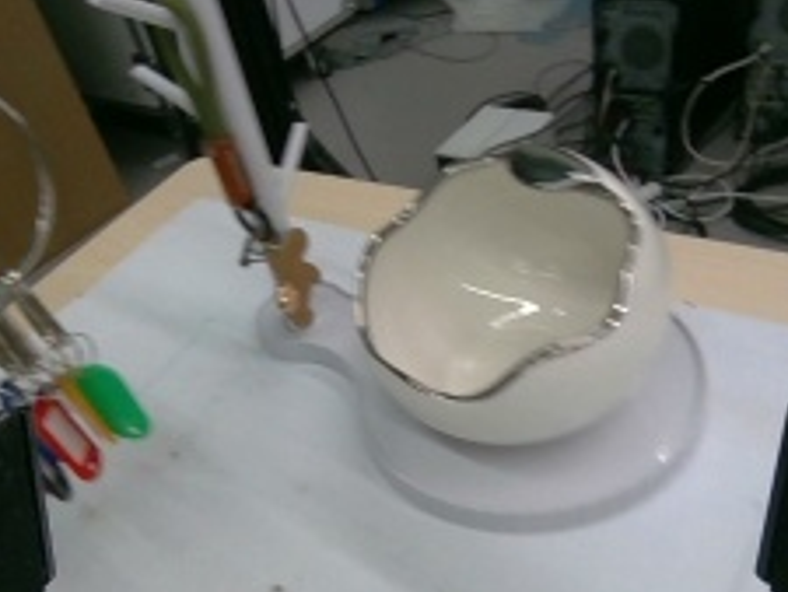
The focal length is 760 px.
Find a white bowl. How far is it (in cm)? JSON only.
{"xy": [516, 285], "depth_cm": 38.2}
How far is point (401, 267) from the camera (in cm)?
36.9
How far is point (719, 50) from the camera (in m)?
1.471
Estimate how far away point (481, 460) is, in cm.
35.1
